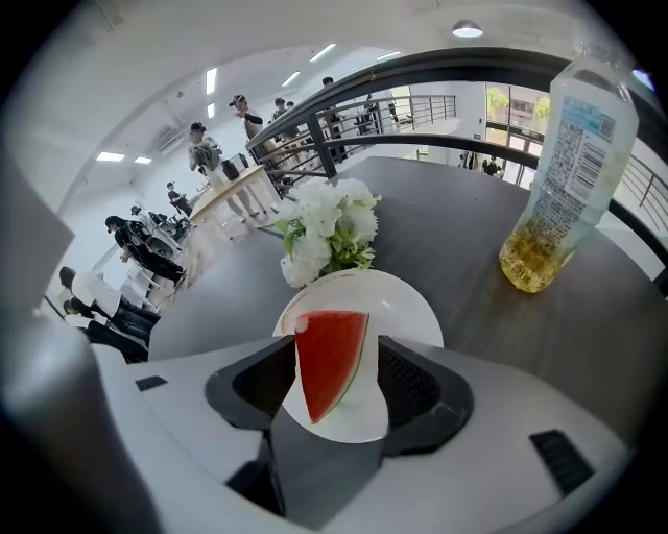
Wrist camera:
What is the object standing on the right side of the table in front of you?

It is a clear bottle with a label and some yellowish contents at the bottom.

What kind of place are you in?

You are indoors in a bright, white-walled space with several people in the background.

From this vantage point, how far off is the white plate @ 401,313?

123 millimeters

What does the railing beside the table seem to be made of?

Dark painted metal.

